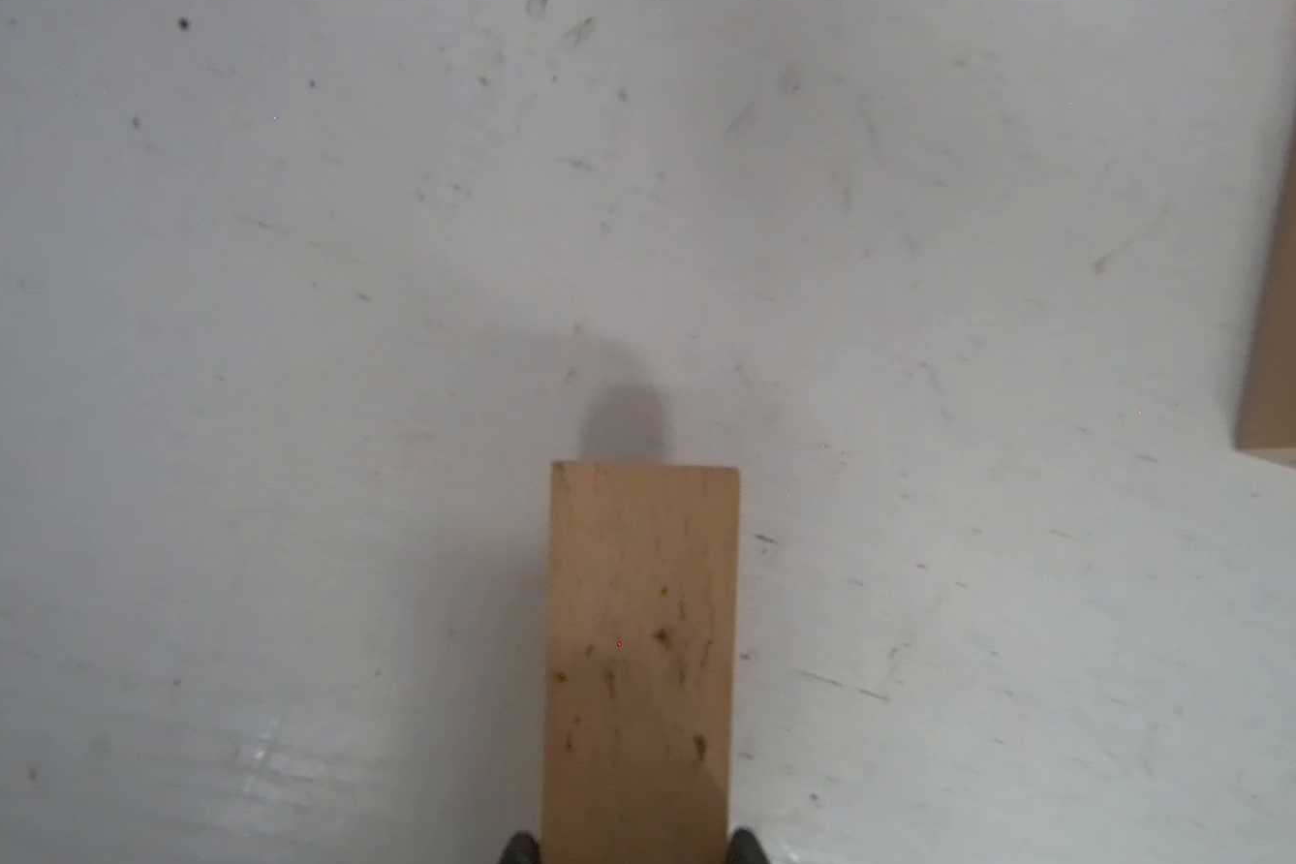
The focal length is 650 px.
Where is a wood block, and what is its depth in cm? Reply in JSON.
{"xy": [646, 526], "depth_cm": 8.3}
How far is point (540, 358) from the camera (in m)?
0.105
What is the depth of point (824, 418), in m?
0.112
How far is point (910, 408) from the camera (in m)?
0.113
